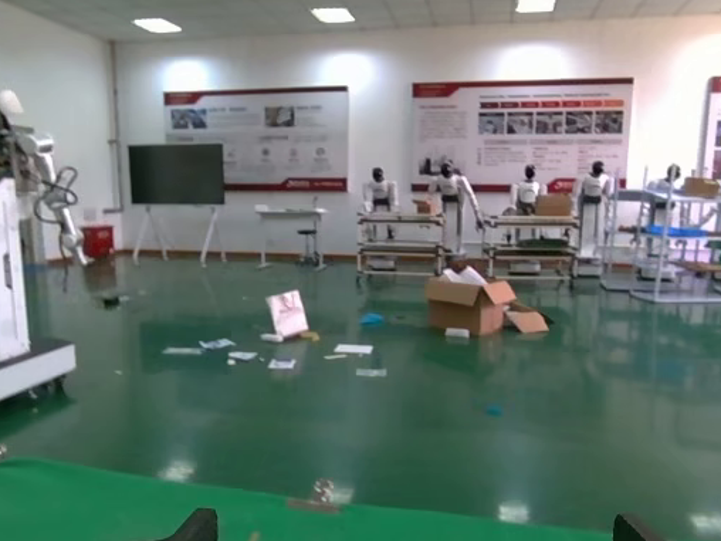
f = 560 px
> In this image, which is closer: the spot at pixel (x=461, y=479) or the spot at pixel (x=696, y=101)? Answer in JSON.
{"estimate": "spot at pixel (x=461, y=479)"}
> In this image, which is closer: the spot at pixel (x=364, y=95) or the spot at pixel (x=591, y=463)? Answer in JSON.
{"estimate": "spot at pixel (x=591, y=463)"}
> In this image, which is closer: the spot at pixel (x=491, y=159) or the spot at pixel (x=532, y=492)? Answer in JSON.
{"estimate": "spot at pixel (x=532, y=492)"}
> How far are the spot at pixel (x=364, y=95) and the spot at pixel (x=591, y=463) from each other (metres)? Answer in JSON.
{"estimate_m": 6.45}
> How distant is the spot at pixel (x=375, y=36) from the spot at pixel (x=532, y=492) (metres)? Answer in JSON.
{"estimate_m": 6.95}
> what depth is the spot at pixel (x=375, y=36) at
Measure in metres. Answer in JSON.
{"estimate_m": 7.72}
